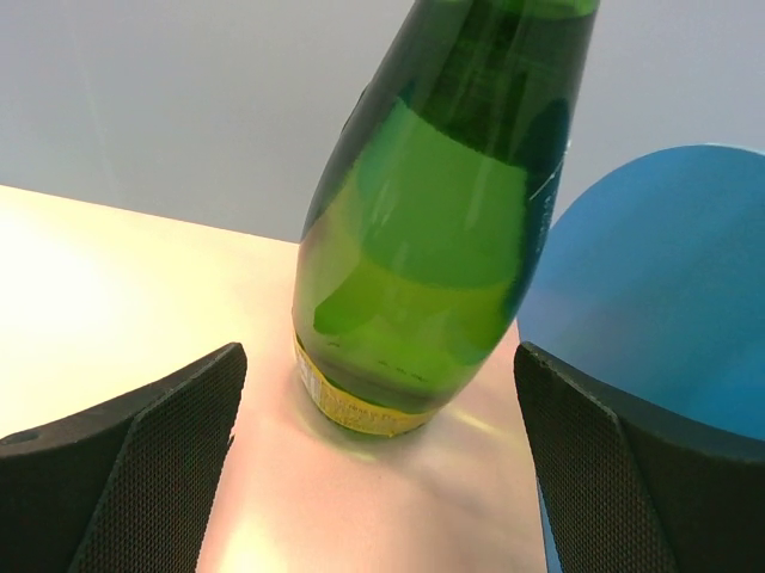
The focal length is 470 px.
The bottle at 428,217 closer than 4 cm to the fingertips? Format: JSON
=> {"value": false}
